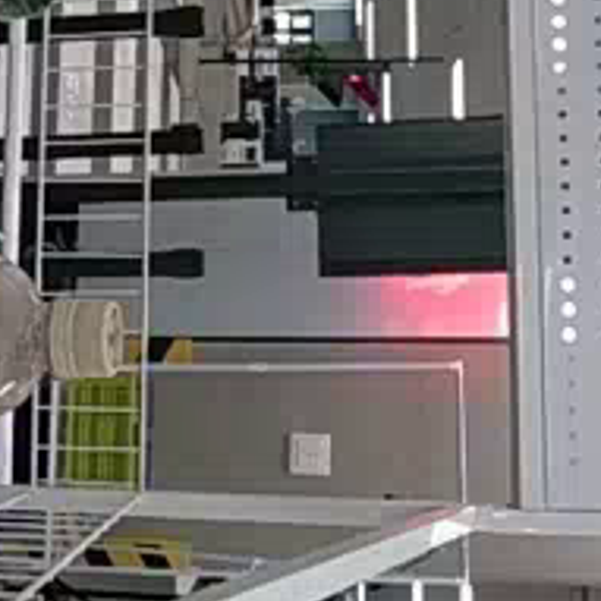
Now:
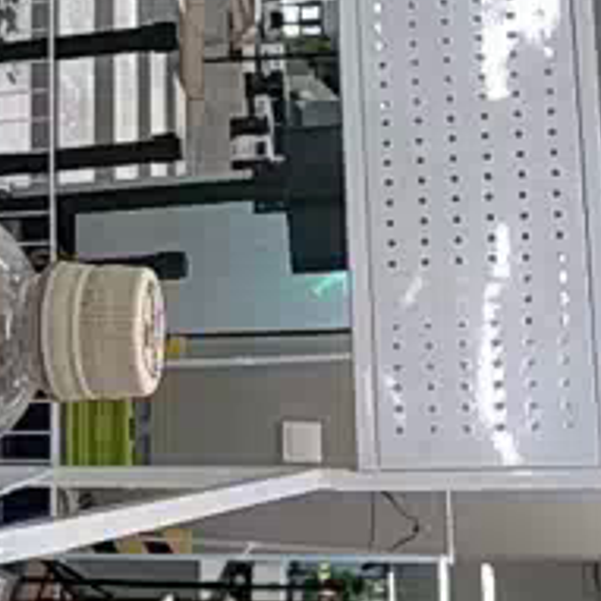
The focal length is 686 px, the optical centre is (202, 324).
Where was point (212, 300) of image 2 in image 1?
[228, 301]
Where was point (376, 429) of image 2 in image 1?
[543, 462]
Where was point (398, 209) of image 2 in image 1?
[575, 197]
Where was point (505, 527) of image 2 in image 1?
[516, 549]
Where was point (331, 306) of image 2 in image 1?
[344, 314]
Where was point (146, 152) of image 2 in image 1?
[164, 143]
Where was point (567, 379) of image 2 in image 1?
out of view
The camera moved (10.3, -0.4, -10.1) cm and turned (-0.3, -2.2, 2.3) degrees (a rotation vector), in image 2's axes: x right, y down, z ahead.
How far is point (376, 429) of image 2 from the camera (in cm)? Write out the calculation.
Same point in image 1: (543, 462)
Lens distortion: small
Without the rotation = (543, 462) rotated by (0.3, 2.2, -2.3) degrees = (581, 446)
Parallax in x = 581 - 376 = 205 px
Pixels from centre = 581 - 202 = 379 px
Depth = (focal length · move right - pixels from centre · move ahead) / parallax = (686 · 10.3 - 379 · (-10.1)) / 205 = (7065.8 - (-3827.9)) / 205 = 10893.7 / 205 = 53.1 cm
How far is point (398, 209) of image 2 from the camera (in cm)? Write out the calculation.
Same point in image 1: (575, 197)
Lens distortion: small
Without the rotation = (575, 197) rotated by (0.3, 2.2, -2.3) degrees = (605, 175)
Parallax in x = 605 - 398 = 207 px
Pixels from centre = 605 - 202 = 403 px
Depth = (focal length · move right - pixels from centre · move ahead) / parallax = (686 · 10.3 - 403 · (-10.1)) / 207 = (7065.8 - (-4070.3)) / 207 = 11136.1 / 207 = 53.8 cm
